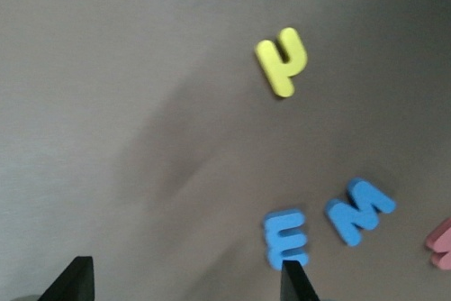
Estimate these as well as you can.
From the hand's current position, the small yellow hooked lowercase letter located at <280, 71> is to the right.
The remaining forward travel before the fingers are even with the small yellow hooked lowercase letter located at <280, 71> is 0.04 m.
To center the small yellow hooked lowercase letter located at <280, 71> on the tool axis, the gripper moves 0.05 m to the right and 0.10 m up.
